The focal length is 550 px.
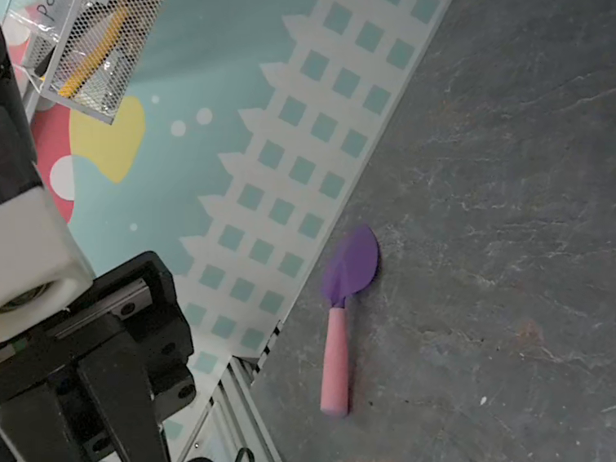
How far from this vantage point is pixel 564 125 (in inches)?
20.35

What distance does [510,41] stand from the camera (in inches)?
23.90

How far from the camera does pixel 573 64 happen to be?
53.3 cm

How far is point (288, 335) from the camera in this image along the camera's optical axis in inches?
28.73

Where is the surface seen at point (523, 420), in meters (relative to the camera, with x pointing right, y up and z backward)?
(0.137, -0.122, -0.443)

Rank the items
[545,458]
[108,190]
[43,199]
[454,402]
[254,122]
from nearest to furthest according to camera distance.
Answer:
[43,199]
[545,458]
[454,402]
[108,190]
[254,122]

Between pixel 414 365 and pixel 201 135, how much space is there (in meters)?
0.372

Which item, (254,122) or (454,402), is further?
(254,122)

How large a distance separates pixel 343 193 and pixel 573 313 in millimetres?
413

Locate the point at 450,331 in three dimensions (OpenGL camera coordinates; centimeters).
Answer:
(11.0, -7.9, -52.6)

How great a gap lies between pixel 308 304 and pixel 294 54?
301 millimetres

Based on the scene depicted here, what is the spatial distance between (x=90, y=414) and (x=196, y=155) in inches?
22.99

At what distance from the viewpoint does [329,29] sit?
752 mm

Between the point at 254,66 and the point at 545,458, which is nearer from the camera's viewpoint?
the point at 545,458

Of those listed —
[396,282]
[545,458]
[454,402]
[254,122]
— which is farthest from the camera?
[254,122]

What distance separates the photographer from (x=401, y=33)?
79.0 cm

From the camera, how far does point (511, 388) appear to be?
461 mm

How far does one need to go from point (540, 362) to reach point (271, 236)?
41.6 cm

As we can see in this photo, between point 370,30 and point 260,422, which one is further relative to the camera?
point 370,30

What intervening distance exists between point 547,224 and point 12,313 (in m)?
0.443

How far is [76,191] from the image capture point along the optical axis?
67.6cm

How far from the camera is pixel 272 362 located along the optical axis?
740 mm

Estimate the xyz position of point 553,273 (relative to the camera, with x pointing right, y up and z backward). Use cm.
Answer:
(16.4, -2.9, -47.1)
